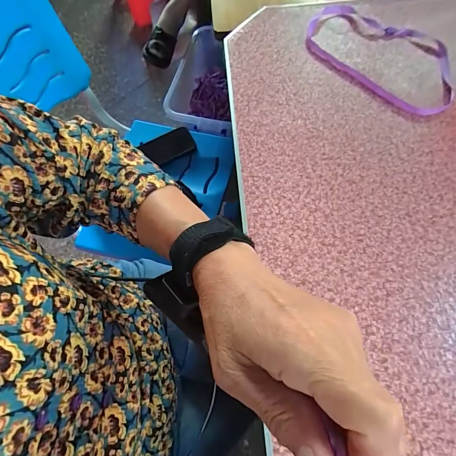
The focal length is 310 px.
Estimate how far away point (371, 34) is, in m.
0.406
